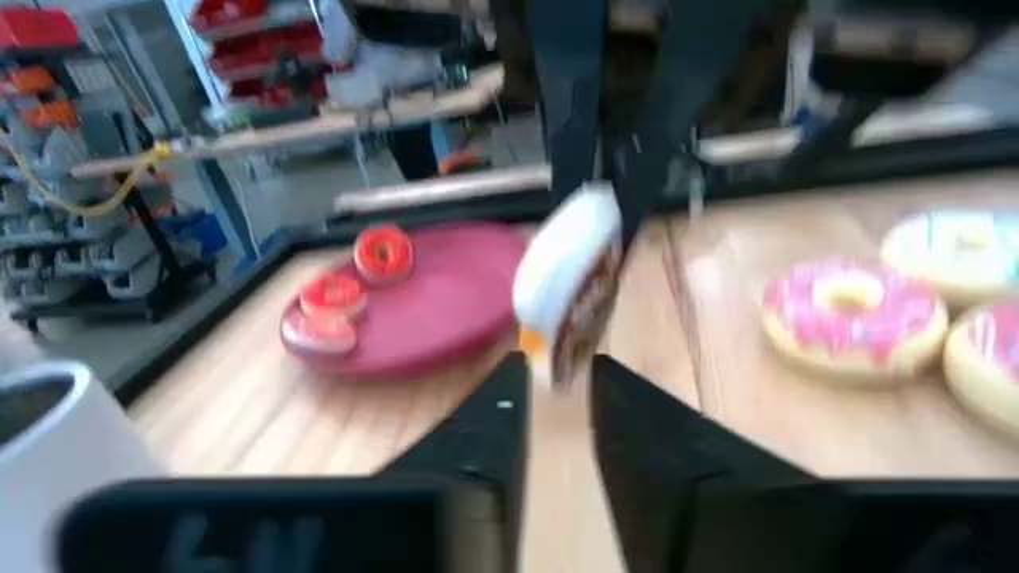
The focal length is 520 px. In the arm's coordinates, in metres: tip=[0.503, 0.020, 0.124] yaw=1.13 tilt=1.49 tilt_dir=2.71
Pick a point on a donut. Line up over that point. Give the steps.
Donut: pixel (569, 303)
Where the gripper would land: (561, 381)
Error right in the image ≈ 0.004 m
Error up in the image ≈ 0.005 m
Image right, in the arm's axes = (cos(yaw), sin(yaw)) = (cos(1.13), sin(1.13)) = (0.427, 0.904)
Image up, in the arm's axes = (-sin(yaw), cos(yaw)) = (-0.904, 0.427)
Move = error right * image right + error up * image up = 0.004 * (0.427, 0.904) + 0.005 * (-0.904, 0.427) = (-0.003, 0.006) m
Target = tip + move = (0.503, 0.020) + (-0.003, 0.006) = (0.500, 0.026) m
Length of the move = sqrt((-0.003)^2 + 0.006^2) = 0.007 m
Lined up before moving (within 0.02 m)? 0.007 < 0.02, so yes
